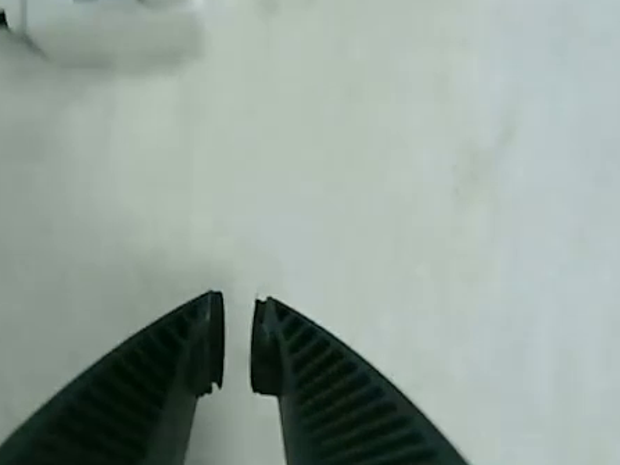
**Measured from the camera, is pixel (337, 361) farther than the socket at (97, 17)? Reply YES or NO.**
NO

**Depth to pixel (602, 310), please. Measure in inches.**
6.0 in or so.

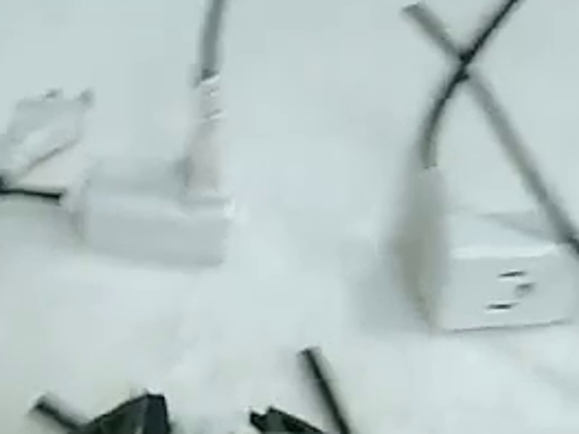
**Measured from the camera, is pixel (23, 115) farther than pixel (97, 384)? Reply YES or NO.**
YES

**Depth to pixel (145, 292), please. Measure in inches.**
11.5 in or so.

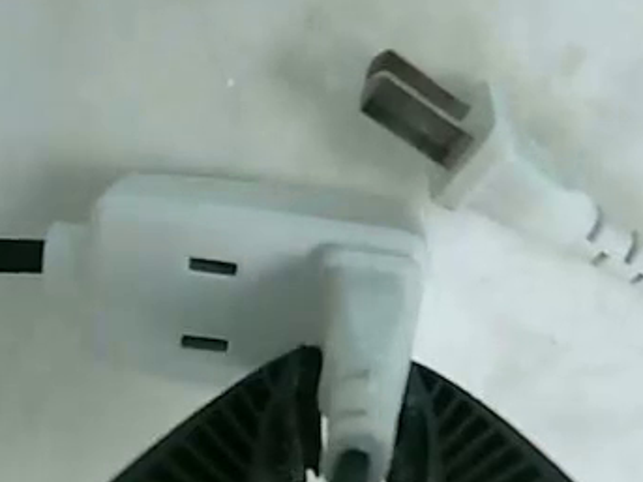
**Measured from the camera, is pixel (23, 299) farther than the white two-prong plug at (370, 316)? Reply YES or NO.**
YES

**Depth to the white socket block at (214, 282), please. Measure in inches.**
5.0 in or so.

